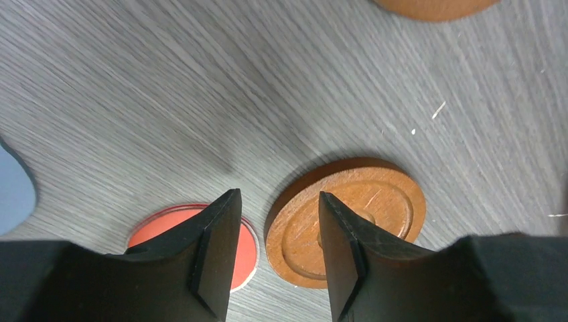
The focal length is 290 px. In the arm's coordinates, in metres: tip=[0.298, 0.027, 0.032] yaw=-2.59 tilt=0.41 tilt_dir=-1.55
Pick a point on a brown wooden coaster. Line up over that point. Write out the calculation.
Brown wooden coaster: pixel (366, 181)
Going straight down, the gripper lands at: (270, 177)
Error right in the picture ~ 0.056 m
Error up in the picture ~ -0.006 m
Picture right, in the arm's axes = (cos(yaw), sin(yaw)) = (cos(-2.59), sin(-2.59)) = (-0.852, -0.524)
Picture up, in the arm's axes = (-sin(yaw), cos(yaw)) = (0.524, -0.852)
Move = error right * picture right + error up * picture up = 0.056 * (-0.852, -0.524) + (-0.006) * (0.524, -0.852) = (-0.051, -0.024) m
Goal = tip + move = (0.298, 0.027) + (-0.051, -0.024) = (0.247, 0.003) m
Distance to move = sqrt((-0.051)**2 + (-0.024)**2) = 0.056 m
Lined up to begin with (within 0.02 m)? 0.056 >= 0.02, so no
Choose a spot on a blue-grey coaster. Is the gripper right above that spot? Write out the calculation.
Blue-grey coaster: pixel (18, 197)
Going straight down, the gripper lands at: (270, 177)
Error right in the picture ~ -0.126 m
Error up in the picture ~ 0.005 m (measured parallel to the ground, though from here the point appears below the landing spot)
Picture right, in the arm's axes = (cos(yaw), sin(yaw)) = (cos(-2.59), sin(-2.59)) = (-0.852, -0.524)
Picture up, in the arm's axes = (-sin(yaw), cos(yaw)) = (0.524, -0.852)
Move = error right * picture right + error up * picture up = -0.126 * (-0.852, -0.524) + 0.005 * (0.524, -0.852) = (0.110, 0.062) m
Goal = tip + move = (0.298, 0.027) + (0.110, 0.062) = (0.408, 0.089) m
Distance to move = sqrt(0.110**2 + 0.062**2) = 0.126 m
Lined up (within 0.02 m)? 0.126 >= 0.02, so no
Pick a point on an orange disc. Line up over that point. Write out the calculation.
Orange disc: pixel (172, 216)
Going straight down, the gripper lands at: (270, 177)
Error right in the picture ~ -0.058 m
Error up in the picture ~ -0.020 m
Picture right, in the arm's axes = (cos(yaw), sin(yaw)) = (cos(-2.59), sin(-2.59)) = (-0.852, -0.524)
Picture up, in the arm's axes = (-sin(yaw), cos(yaw)) = (0.524, -0.852)
Move = error right * picture right + error up * picture up = -0.058 * (-0.852, -0.524) + (-0.020) * (0.524, -0.852) = (0.039, 0.047) m
Goal = tip + move = (0.298, 0.027) + (0.039, 0.047) = (0.337, 0.074) m
Distance to move = sqrt(0.039**2 + 0.047**2) = 0.061 m
Lined up to begin with (within 0.02 m)? 0.061 >= 0.02, so no
